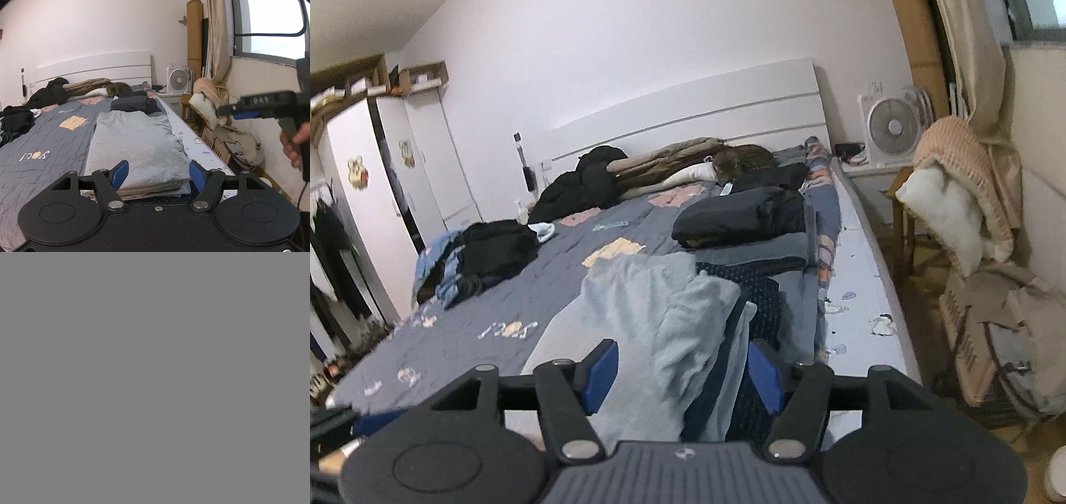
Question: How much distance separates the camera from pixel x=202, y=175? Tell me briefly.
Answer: 3.9 in or so.

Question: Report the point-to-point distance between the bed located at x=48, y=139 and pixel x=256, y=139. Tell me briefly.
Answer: About 55.5 in, straight-line.

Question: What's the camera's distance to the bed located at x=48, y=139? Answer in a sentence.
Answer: The camera is 24.8 in from the bed located at x=48, y=139.

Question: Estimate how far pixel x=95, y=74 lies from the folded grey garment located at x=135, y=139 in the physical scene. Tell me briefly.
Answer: ~60.4 in

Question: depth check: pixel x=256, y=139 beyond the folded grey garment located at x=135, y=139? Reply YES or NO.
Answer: YES

